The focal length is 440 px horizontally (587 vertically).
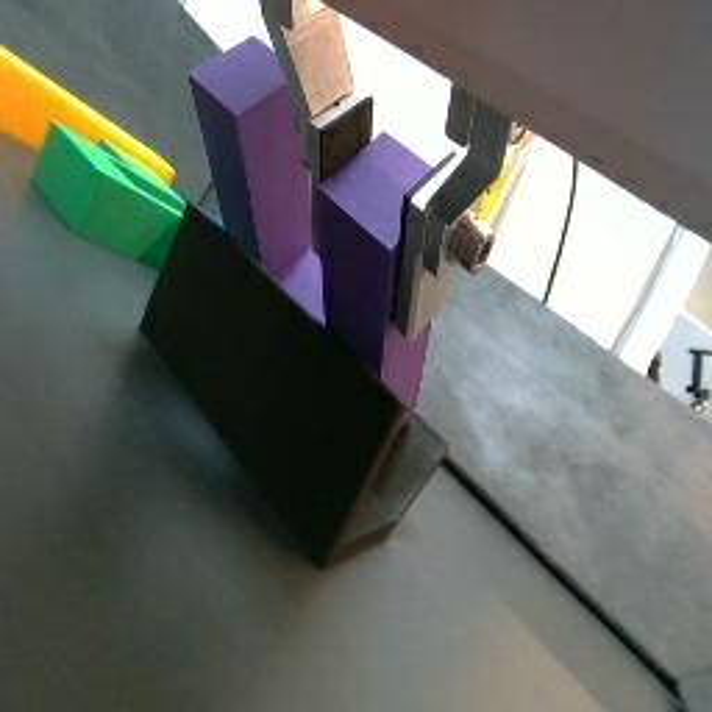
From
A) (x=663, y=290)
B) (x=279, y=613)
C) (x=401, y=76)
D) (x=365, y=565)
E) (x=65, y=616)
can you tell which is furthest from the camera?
(x=401, y=76)

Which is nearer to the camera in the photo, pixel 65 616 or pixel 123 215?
pixel 65 616

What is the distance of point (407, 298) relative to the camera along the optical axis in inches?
4.90

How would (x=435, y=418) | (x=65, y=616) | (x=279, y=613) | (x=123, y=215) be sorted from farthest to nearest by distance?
(x=435, y=418) > (x=123, y=215) > (x=279, y=613) > (x=65, y=616)

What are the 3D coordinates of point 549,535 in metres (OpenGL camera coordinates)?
(0.152, -0.100, -0.325)

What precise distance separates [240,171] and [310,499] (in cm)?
9.4

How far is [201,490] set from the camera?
5.26 inches

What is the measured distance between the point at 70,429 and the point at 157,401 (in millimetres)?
40

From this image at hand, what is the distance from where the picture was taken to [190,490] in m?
0.130

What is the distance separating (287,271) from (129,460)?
10.0cm

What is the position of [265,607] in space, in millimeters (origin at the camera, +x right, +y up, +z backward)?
(-21, -48, -112)

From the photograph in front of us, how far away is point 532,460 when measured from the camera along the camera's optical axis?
358mm

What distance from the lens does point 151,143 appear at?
1.541ft

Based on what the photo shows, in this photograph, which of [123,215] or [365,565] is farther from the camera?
[123,215]

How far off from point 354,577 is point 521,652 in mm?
89

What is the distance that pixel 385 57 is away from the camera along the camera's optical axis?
69.3 centimetres

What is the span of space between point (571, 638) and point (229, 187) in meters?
0.248

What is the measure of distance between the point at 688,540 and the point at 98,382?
0.399m

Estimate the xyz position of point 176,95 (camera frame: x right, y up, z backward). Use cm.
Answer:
(-20.1, 23.3, -50.9)

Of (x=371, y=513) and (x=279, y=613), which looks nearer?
(x=279, y=613)

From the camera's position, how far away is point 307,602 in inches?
4.91

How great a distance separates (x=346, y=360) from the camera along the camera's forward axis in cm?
14.5

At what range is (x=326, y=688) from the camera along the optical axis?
0.342 ft
